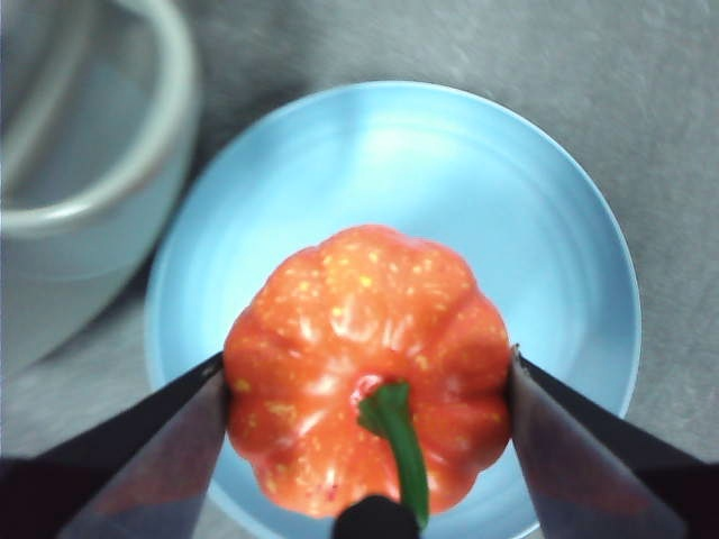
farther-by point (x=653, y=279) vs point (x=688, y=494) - 176 mm.
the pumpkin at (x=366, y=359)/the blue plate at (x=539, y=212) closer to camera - The pumpkin.
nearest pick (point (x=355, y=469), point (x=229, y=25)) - Point (x=355, y=469).
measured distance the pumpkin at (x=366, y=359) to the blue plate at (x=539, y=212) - 158 mm.
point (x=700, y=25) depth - 263 mm.
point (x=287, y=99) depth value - 248 mm.
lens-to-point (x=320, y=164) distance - 237 mm.
